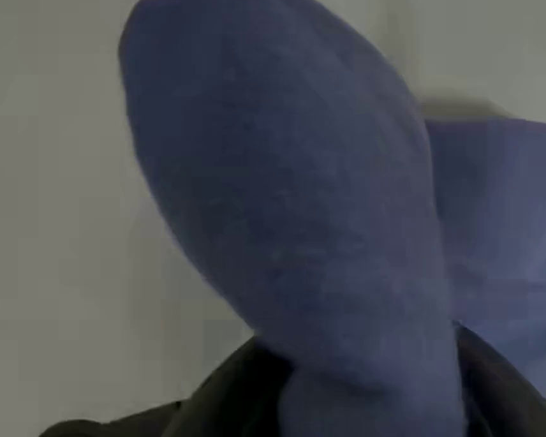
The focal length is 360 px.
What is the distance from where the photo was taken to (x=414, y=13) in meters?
0.17

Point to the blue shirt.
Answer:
(296, 197)

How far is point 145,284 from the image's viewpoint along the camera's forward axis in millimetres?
133

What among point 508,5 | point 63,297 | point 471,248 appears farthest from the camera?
point 508,5

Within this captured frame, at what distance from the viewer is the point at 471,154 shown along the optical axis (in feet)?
0.54

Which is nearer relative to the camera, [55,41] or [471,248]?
[55,41]

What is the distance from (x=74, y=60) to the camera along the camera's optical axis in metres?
0.13

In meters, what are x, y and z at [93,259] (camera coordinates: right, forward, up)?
(-0.068, 0.129, -0.017)

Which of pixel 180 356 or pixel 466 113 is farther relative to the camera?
pixel 466 113

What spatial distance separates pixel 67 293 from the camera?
0.416 ft

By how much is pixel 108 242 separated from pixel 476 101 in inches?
7.59

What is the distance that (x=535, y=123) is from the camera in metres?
0.18

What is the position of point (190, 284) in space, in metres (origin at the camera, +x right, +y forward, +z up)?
(-0.032, 0.136, -0.025)

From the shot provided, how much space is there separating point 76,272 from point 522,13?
0.31 m

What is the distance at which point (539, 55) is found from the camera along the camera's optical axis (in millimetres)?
192

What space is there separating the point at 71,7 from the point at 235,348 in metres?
0.16

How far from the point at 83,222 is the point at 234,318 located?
67mm

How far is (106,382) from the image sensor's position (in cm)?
12.7
